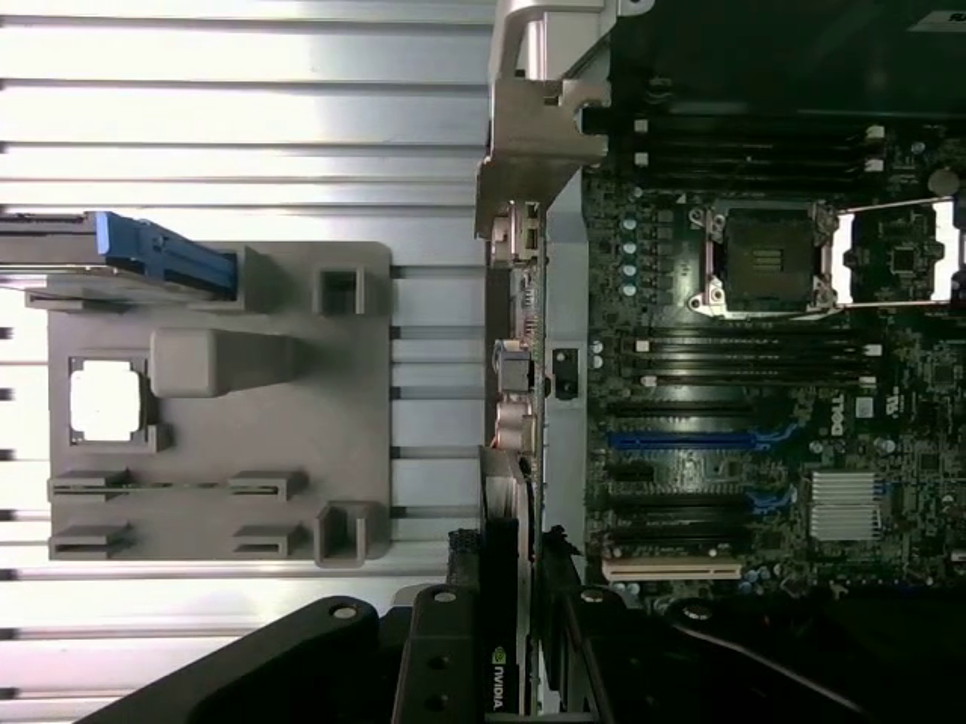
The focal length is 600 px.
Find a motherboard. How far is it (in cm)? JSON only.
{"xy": [776, 358], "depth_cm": 37.9}
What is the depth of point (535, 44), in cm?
23.0
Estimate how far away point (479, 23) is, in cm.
38.5
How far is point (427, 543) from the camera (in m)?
0.395
